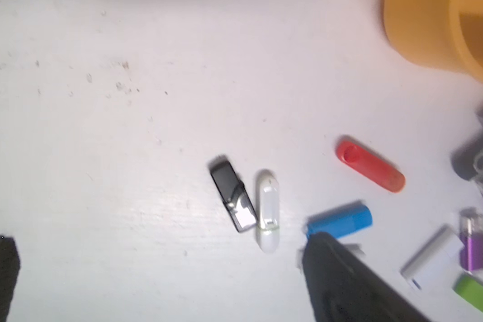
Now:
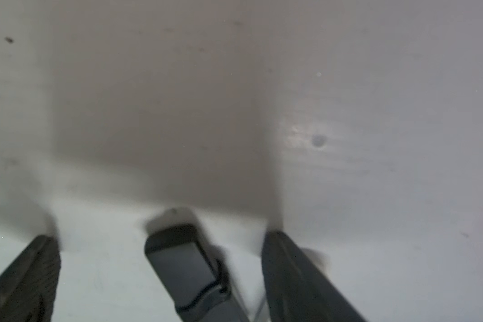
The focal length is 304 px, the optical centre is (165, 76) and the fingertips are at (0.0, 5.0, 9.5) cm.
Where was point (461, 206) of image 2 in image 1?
[317, 140]
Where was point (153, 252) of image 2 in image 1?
[213, 172]
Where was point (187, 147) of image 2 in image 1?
[224, 128]
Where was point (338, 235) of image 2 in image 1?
[279, 162]
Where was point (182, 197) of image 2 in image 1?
[223, 151]
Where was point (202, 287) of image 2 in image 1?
[233, 189]
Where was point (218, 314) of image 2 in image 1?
[243, 205]
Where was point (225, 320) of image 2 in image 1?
[244, 206]
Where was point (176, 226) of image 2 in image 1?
[222, 162]
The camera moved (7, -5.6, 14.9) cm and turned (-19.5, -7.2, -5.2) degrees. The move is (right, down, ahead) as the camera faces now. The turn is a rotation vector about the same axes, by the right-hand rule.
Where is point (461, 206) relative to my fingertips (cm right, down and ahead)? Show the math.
In image 1: (317, 140)
Lens distortion: small
Without the rotation = (317, 140) rotated by (19.5, 7.2, 5.2) degrees = (362, 52)
Disparity in y = 52 - 206 = -154 px
Pixels from centre = 52 - 76 = -24 px
Depth = (focal length * move down - pixels from centre * move ahead) / disparity = (304 * (-5.6) - (-24) * 14.9) / (-154) = (-1702.4 - (-357.6)) / (-154) = -1344.8 / (-154) = 8.7 cm
Right of the camera: about 8.5 cm
Down from the camera: about 3.5 cm
From the fingertips = (right, down, depth) - fingertips = (8.5, 3.5, 8.7) - (0.0, 5.0, 9.5) = (8.5, -1.5, -0.8) cm
Between the fingers? no
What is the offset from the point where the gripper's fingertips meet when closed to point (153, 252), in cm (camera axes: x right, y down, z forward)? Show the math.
In image 1: (213, 172)
Lens distortion: small
Without the rotation = (213, 172) rotated by (19.5, 7.2, 5.2) degrees = (246, 72)
Disparity in y = 72 - 252 = -180 px
Pixels from centre = 72 - 76 = -4 px
Depth = (focal length * move down - pixels from centre * move ahead) / disparity = (304 * (-5.6) - (-4) * 14.9) / (-180) = (-1702.4 - (-59.6)) / (-180) = -1642.8 / (-180) = 9.1 cm
Right of the camera: about -0.4 cm
Down from the camera: about 4.9 cm
From the fingertips = (right, down, depth) - fingertips = (-0.4, 4.9, 9.1) - (0.0, 5.0, 9.5) = (-0.4, -0.1, -0.4) cm
Between the fingers? yes
